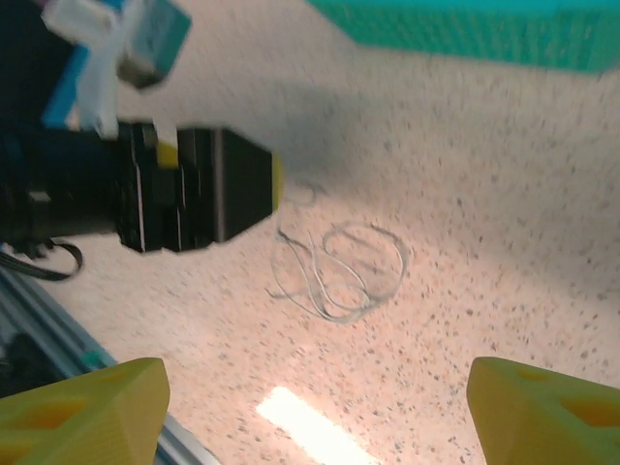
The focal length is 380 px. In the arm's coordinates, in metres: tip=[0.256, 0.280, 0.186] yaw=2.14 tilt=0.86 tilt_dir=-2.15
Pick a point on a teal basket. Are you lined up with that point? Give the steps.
Teal basket: pixel (573, 34)
Spot straight below the gripper: (433, 362)
Error right in the image ~ 0.098 m
Error up in the image ~ 0.163 m
Image right, in the arm's axes = (cos(yaw), sin(yaw)) = (cos(2.14), sin(2.14)) = (-0.539, 0.842)
Image up, in the arm's axes = (-sin(yaw), cos(yaw)) = (-0.842, -0.539)
Move = error right * image right + error up * image up = 0.098 * (-0.539, 0.842) + 0.163 * (-0.842, -0.539) = (-0.190, -0.005) m
Target = tip + move = (0.256, 0.280) + (-0.190, -0.005) = (0.066, 0.275) m
Length of the move = sqrt((-0.190)**2 + (-0.005)**2) = 0.190 m
Lined up (within 0.02 m)? 0.190 >= 0.02, so no
